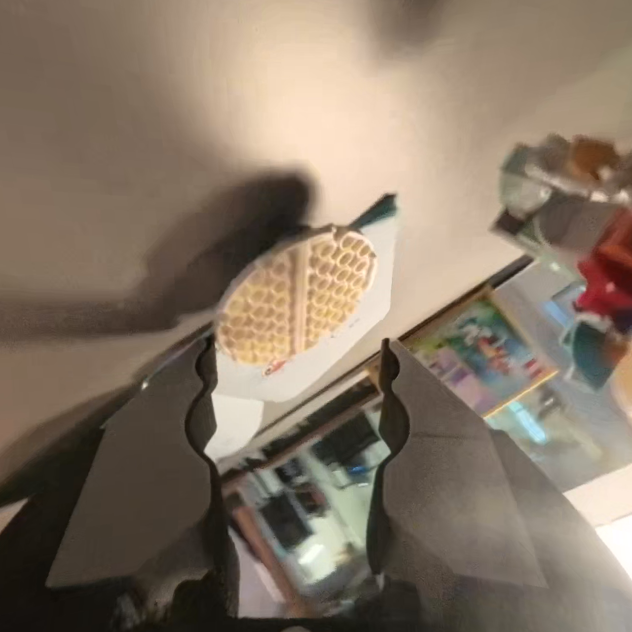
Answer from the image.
the surface at (42, 418) vs the surface at (173, 143) depth delta = 5.2 centimetres.
deeper object, the surface at (421, 144) vs the surface at (45, 494) = The surface at (421, 144).
closest to lens, the surface at (516, 594) or the surface at (194, 61) = The surface at (516, 594).
the surface at (421, 144)–the surface at (173, 143) distance = 9.0 centimetres.
Euclidean distance the surface at (226, 275) to the surface at (45, 494) = 8.5 centimetres.
distance camera to the surface at (226, 275) = 13.7 centimetres.
